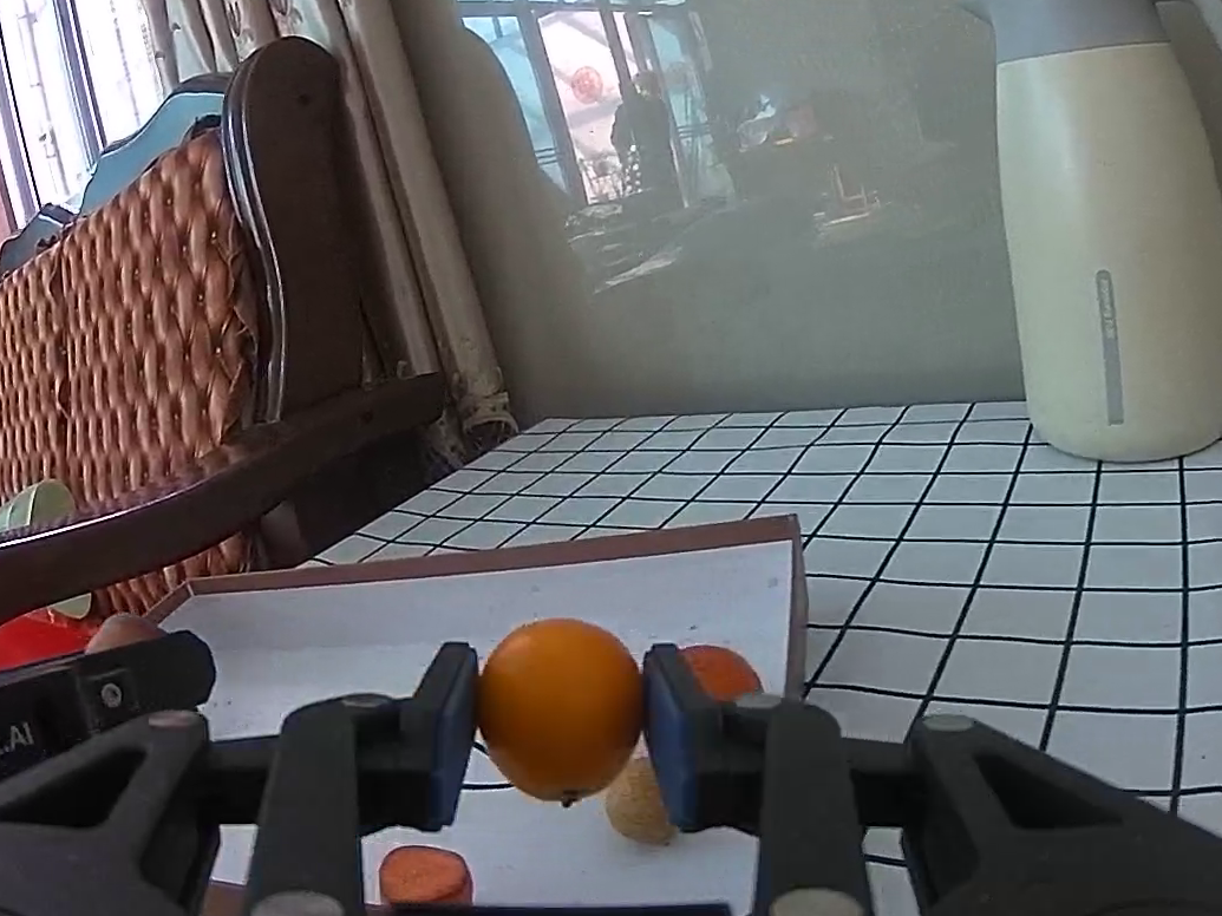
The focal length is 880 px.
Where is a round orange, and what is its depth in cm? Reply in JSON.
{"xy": [559, 689], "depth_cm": 12.3}
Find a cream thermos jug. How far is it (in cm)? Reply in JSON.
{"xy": [1110, 189], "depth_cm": 35.5}
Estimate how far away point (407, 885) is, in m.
0.226
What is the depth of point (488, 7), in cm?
69.0
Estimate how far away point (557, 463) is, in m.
0.649
